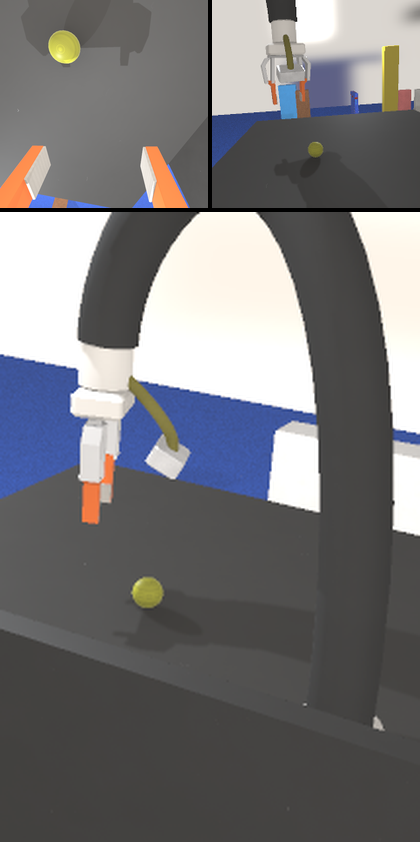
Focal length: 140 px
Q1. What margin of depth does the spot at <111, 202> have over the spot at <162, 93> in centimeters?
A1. 15.2 centimetres

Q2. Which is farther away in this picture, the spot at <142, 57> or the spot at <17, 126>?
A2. the spot at <17, 126>

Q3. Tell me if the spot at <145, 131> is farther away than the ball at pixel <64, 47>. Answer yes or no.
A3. yes

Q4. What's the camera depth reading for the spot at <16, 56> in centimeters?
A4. 19.6 centimetres

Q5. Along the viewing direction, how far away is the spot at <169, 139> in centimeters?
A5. 26.6 centimetres

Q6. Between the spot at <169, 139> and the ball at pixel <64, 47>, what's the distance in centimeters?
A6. 24.8 centimetres

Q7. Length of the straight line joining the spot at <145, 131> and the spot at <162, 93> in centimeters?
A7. 8.2 centimetres

